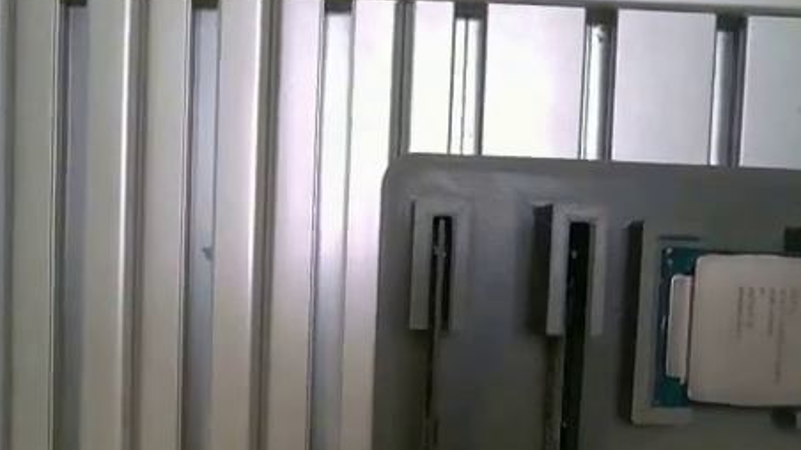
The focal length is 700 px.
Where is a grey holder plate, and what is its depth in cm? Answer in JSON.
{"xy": [495, 303], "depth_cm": 20.6}
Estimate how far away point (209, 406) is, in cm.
21.5
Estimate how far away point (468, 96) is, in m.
0.21
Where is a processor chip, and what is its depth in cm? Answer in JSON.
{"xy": [759, 326], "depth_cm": 19.2}
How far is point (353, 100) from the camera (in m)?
0.21
